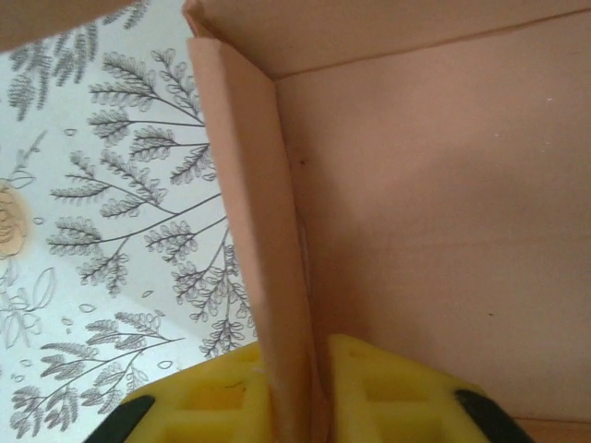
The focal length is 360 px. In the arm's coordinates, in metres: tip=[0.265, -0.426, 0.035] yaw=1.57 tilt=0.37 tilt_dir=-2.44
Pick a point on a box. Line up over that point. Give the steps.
Box: pixel (401, 142)
Where the gripper would land: (305, 353)
Offset right in the image ≈ 0.023 m
Offset up in the image ≈ 0.054 m
Image right, in the arm's axes = (cos(yaw), sin(yaw)) = (cos(1.57), sin(1.57)) = (0.001, 1.000)
Image up, in the arm's axes = (-sin(yaw), cos(yaw)) = (-1.000, 0.001)
Move = offset right × image right + offset up × image up = 0.023 × (0.001, 1.000) + 0.054 × (-1.000, 0.001) = (-0.054, 0.023) m
New position = tip + move = (0.265, -0.426) + (-0.054, 0.023) = (0.211, -0.403) m
Length of the move = √((-0.054)² + 0.023²) = 0.059 m
Lined up already (within 0.02 m)? 0.059 ≥ 0.02, so no
